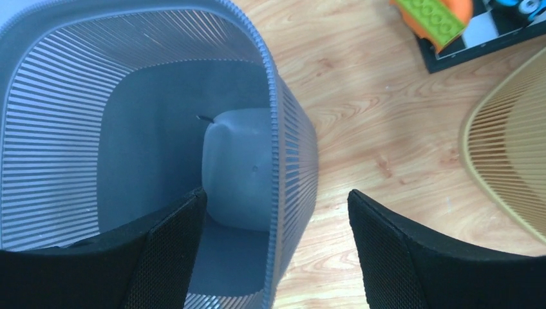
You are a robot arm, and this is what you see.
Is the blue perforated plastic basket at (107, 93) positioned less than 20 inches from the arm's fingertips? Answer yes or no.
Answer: Yes
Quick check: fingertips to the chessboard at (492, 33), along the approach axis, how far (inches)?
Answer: 10.6 inches.
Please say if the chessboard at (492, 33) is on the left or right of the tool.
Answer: I'd say right.
